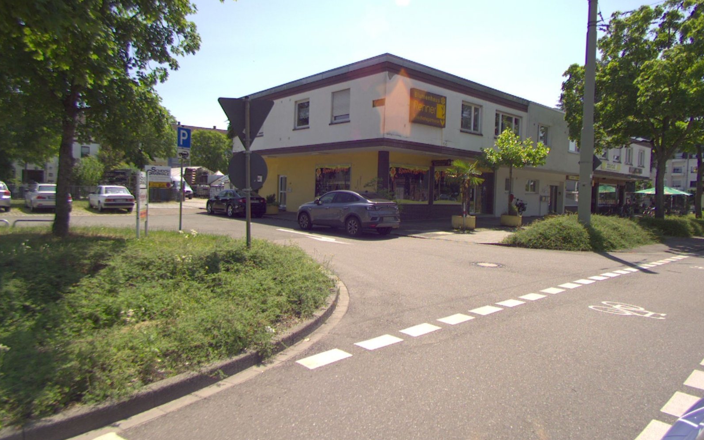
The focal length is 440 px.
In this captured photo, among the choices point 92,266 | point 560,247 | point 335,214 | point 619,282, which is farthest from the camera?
point 335,214

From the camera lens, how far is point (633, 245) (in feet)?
48.6

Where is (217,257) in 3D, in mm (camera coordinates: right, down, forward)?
(-1762, 477, 5732)

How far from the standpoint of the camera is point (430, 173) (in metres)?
23.2

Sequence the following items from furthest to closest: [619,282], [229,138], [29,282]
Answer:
[229,138] > [619,282] > [29,282]

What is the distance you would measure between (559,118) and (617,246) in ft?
53.2

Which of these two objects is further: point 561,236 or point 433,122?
point 433,122

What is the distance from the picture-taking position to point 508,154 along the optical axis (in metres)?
20.2

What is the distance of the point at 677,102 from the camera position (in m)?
17.9

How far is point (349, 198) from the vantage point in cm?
1531

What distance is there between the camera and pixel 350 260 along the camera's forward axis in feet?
32.7

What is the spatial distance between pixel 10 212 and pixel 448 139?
21.2 metres

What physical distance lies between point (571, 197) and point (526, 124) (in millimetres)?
16679

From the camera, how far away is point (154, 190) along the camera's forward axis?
112ft

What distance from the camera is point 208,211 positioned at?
2457cm

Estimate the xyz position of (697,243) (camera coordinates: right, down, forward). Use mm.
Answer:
(12867, 819, 16678)

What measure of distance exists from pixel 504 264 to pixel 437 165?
14.1 meters

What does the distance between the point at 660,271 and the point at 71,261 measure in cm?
1136

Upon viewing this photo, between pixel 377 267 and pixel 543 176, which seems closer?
pixel 377 267

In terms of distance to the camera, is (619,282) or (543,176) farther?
(543,176)

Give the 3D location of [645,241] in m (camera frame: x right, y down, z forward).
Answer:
(10.47, 0.74, 15.96)

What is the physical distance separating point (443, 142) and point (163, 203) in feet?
73.7

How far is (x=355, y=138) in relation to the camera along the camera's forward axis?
19.4 meters
